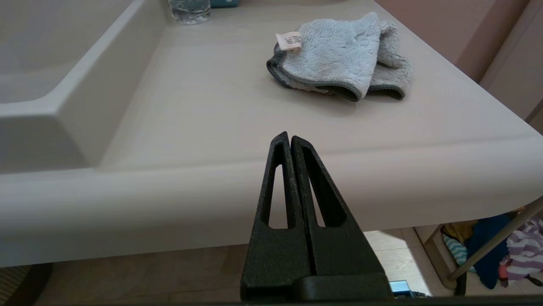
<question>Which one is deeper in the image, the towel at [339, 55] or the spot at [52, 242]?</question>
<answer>towel at [339, 55]</answer>
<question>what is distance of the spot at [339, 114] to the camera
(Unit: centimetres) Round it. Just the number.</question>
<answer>26</answer>
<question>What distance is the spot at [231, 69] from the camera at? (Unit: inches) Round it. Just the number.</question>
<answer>13</answer>
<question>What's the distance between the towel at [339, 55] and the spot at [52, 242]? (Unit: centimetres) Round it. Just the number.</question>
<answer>29</answer>
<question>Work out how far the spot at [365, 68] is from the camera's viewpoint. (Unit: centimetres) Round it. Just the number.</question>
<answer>25</answer>
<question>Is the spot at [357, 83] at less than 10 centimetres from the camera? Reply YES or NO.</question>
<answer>NO</answer>
